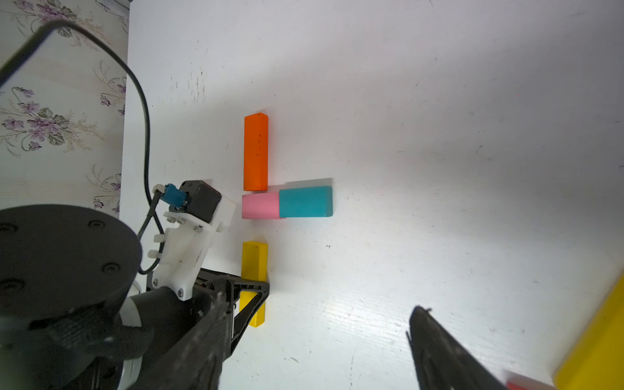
depth reading for point column 273, row 211 ... 24cm
real distance point column 403, row 244 to point column 419, row 106 ... 11cm
point column 206, row 230 z-depth ... 20cm
lens-to-point column 541, row 50 distance ... 15cm
